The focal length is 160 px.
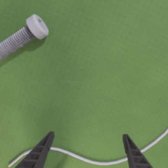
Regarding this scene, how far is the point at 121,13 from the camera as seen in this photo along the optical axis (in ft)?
0.74

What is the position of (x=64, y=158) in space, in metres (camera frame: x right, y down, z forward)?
(-0.038, 0.146, 0.321)

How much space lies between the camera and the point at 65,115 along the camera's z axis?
0.945ft

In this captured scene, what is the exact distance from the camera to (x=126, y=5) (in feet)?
0.73

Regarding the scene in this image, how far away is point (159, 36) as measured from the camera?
0.758 feet

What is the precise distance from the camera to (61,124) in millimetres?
295

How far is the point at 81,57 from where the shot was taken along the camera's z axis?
0.25m

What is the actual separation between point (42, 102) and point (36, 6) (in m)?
0.15

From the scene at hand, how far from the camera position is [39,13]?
236 mm

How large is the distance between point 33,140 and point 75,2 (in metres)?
0.25

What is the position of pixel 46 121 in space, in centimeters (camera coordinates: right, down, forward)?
(-6.6, 6.9, 29.6)

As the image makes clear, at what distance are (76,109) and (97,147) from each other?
89mm

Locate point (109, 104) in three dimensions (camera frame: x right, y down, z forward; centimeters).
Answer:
(4.4, 3.5, 27.4)

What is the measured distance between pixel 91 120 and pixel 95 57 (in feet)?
0.36

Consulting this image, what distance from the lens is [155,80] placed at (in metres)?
0.25

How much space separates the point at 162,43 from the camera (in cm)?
23.4
